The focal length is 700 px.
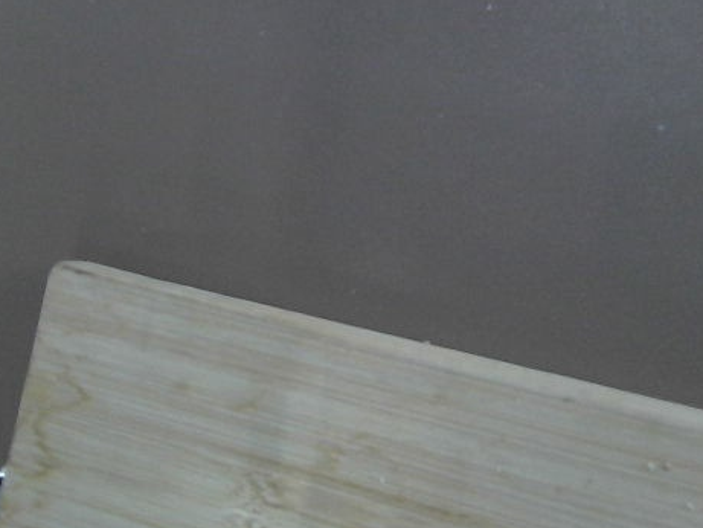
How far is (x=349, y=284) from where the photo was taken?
202 millimetres

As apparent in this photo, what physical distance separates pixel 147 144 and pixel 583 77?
0.421ft

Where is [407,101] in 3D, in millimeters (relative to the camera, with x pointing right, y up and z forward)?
(16, 46, 201)

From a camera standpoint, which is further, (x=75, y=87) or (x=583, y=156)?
(x=75, y=87)

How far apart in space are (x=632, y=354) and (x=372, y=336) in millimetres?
70

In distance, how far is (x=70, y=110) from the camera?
21.9 centimetres

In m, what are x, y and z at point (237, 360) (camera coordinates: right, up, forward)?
(-0.030, -0.026, 0.188)

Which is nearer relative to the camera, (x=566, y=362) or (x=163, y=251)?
(x=566, y=362)

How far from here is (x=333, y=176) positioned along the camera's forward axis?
204 millimetres

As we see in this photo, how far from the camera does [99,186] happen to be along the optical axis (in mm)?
216

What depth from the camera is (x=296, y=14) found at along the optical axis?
0.208m

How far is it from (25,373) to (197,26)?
0.389 feet

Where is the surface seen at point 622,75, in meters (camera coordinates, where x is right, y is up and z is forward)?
(0.074, 0.051, 0.192)

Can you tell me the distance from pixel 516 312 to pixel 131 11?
14.7cm

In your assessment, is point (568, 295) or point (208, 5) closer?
point (568, 295)

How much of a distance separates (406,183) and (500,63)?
43 mm

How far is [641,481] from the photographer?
0.558 feet

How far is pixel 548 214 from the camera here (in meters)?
0.193

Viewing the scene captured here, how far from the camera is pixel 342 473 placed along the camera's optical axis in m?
0.182

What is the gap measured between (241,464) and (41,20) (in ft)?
0.495

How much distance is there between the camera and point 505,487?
175 mm
